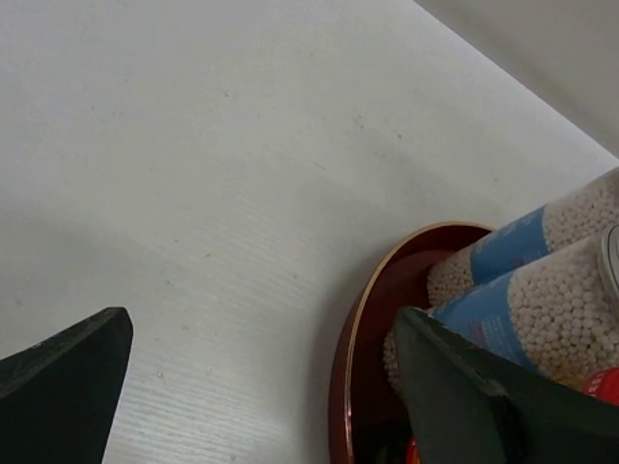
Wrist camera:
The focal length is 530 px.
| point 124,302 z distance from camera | 23.8 cm. |
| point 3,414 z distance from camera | 8.0 cm. |
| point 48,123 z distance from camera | 25.6 cm. |
